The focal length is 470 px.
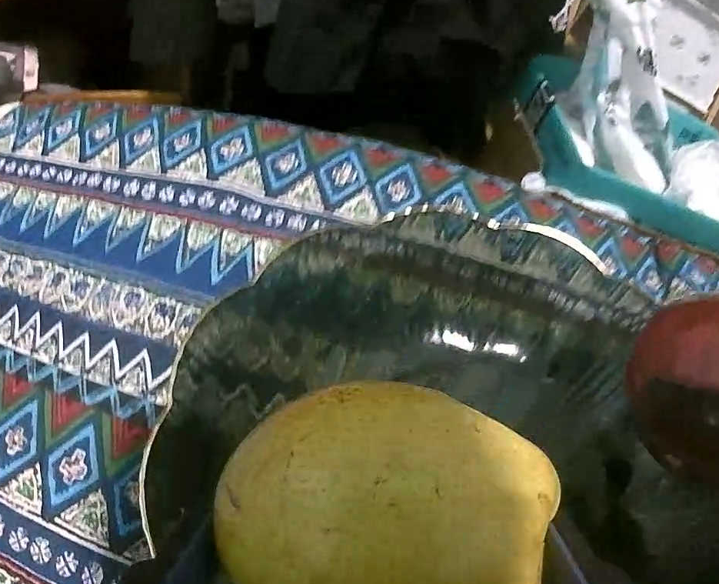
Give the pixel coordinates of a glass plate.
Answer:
[416,299]

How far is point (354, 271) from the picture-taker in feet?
0.72

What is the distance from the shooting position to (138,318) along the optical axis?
0.23 metres

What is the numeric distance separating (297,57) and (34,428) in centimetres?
40.2

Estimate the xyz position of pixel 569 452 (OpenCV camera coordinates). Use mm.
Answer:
(103, 75, 204)

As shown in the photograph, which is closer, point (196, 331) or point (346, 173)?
point (196, 331)

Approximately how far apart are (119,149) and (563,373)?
31.0cm

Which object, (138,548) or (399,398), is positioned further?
(138,548)

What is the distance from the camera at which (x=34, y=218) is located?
0.25m

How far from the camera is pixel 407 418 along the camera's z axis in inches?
3.69

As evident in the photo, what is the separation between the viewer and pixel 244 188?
279mm

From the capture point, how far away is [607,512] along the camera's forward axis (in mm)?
184

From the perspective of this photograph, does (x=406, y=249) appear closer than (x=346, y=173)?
Yes

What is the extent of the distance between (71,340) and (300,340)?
0.12 meters

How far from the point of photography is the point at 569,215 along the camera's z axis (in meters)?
0.30

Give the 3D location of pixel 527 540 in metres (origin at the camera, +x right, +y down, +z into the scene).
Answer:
(0.036, 0.051, 0.084)

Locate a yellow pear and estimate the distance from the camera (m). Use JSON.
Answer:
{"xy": [389, 522], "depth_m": 0.079}

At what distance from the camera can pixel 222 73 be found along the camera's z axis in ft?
2.02

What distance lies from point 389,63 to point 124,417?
512 millimetres
